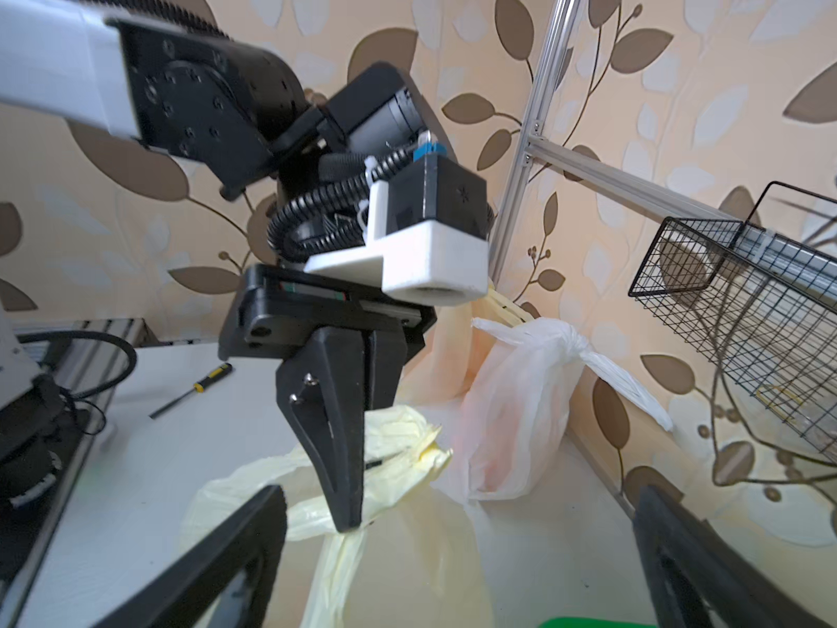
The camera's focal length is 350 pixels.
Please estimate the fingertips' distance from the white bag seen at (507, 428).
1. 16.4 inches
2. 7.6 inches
1. 16.4 inches
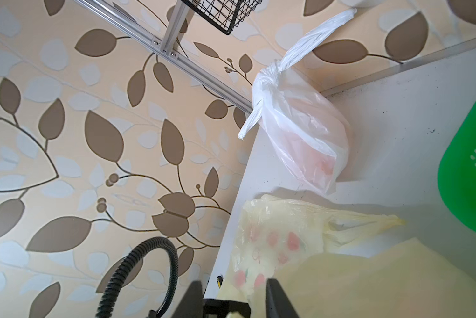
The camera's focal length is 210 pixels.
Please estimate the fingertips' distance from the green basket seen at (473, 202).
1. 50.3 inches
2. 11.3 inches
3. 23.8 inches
2. 11.3 inches
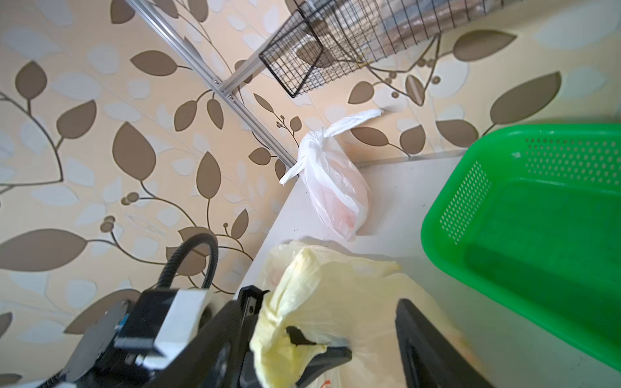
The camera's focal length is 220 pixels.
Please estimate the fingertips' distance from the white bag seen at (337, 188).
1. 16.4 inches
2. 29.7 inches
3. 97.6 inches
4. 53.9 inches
1. 16.4 inches
